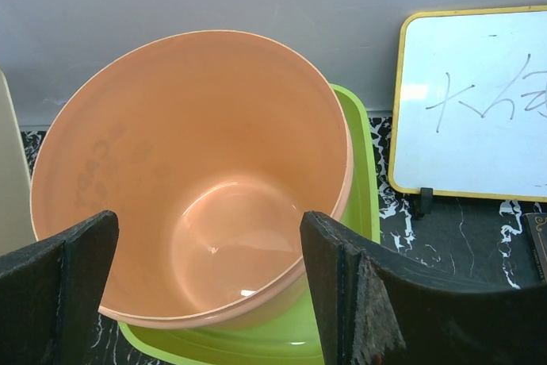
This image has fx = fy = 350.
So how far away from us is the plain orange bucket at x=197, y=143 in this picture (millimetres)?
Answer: about 417 millimetres
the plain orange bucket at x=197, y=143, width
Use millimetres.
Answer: about 227 millimetres
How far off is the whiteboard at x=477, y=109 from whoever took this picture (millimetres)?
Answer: about 391 millimetres
